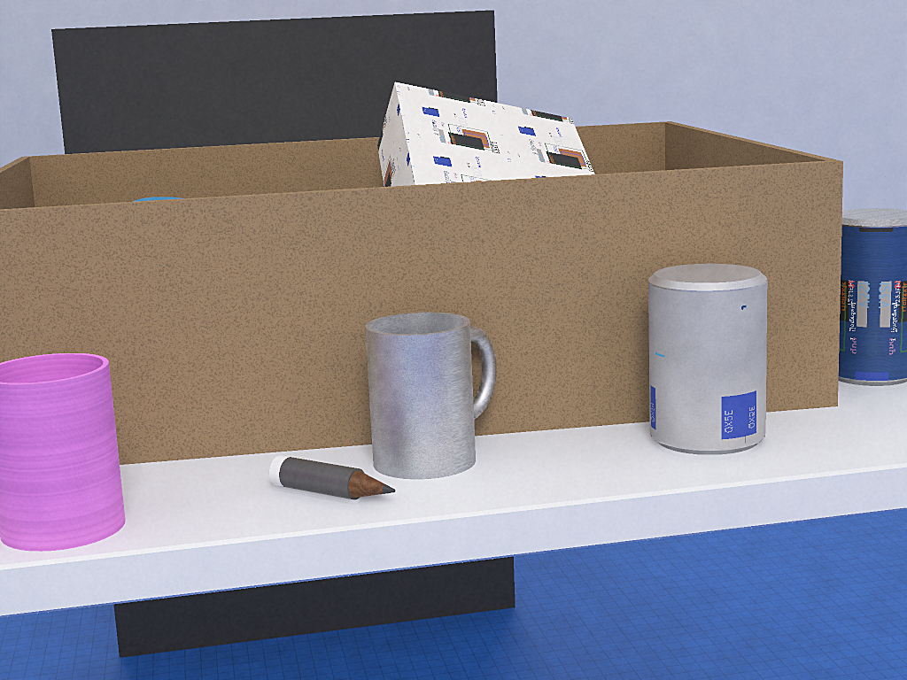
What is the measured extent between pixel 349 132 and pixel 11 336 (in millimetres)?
1590

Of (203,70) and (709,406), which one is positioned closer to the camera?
(709,406)

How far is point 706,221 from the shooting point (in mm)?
901

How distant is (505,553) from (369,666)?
174.4 centimetres

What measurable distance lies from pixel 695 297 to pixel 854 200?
267.5cm

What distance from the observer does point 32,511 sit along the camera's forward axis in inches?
29.01

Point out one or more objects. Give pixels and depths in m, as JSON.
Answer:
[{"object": "can", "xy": [873, 297], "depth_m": 0.971}]

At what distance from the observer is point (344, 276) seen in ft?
2.877

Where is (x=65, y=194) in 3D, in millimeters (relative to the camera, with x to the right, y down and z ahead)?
(-349, -131, 1224)

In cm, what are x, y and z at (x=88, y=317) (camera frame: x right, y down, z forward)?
(-23.2, -1.4, 86.1)

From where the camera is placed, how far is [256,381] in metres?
0.884

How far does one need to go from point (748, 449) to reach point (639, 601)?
187.2cm

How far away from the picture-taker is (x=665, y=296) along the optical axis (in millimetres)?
840

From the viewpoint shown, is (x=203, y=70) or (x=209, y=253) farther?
(x=203, y=70)

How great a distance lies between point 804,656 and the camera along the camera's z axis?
2415mm

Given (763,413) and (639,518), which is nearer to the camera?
(639,518)

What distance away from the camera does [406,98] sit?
1.119m

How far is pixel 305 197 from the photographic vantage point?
0.862 metres
